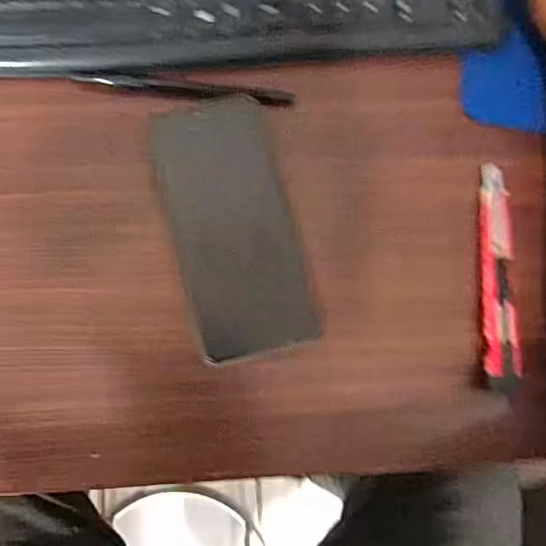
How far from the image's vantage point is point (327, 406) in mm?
329

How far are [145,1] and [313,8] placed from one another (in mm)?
113

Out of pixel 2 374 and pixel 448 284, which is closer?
pixel 2 374

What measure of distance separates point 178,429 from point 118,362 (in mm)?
58

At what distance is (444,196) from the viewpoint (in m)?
0.353

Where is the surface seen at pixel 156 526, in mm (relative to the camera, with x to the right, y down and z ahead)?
(-221, 476, 948)

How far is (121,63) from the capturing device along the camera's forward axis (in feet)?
1.058

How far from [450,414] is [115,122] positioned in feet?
0.916

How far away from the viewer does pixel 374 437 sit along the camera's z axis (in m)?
0.329

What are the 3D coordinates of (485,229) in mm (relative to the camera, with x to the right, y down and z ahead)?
(137, -29, 353)

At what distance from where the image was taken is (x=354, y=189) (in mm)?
343

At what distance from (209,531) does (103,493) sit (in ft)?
0.700

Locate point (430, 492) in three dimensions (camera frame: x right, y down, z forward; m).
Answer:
(0.154, 0.218, 0.537)

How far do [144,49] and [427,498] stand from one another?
48.8 centimetres

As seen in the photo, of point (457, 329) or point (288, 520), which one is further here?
point (288, 520)

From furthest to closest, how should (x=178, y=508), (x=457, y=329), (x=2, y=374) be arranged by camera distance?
(x=178, y=508) → (x=457, y=329) → (x=2, y=374)

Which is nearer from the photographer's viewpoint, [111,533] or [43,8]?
[43,8]

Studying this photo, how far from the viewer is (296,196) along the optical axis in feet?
1.104

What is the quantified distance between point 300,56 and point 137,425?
0.267 metres

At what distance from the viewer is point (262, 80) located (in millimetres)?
337

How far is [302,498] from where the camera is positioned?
103.4cm

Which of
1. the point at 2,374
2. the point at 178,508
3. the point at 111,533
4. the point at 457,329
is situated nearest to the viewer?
the point at 2,374

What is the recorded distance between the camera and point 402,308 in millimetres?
335
